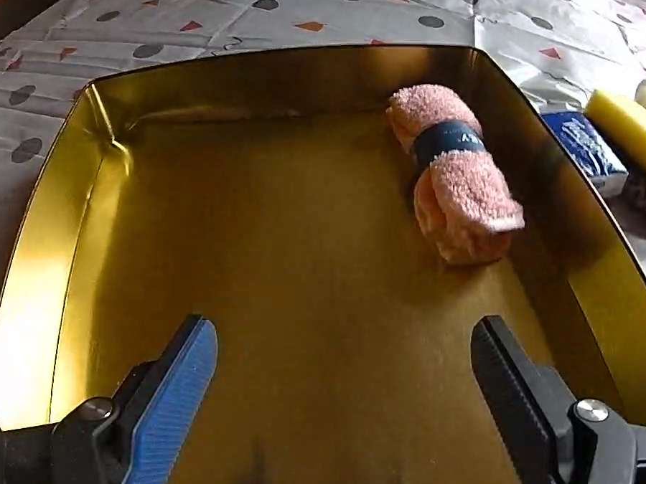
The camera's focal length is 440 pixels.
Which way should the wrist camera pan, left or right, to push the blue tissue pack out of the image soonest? Left.
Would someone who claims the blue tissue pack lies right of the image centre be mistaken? No.
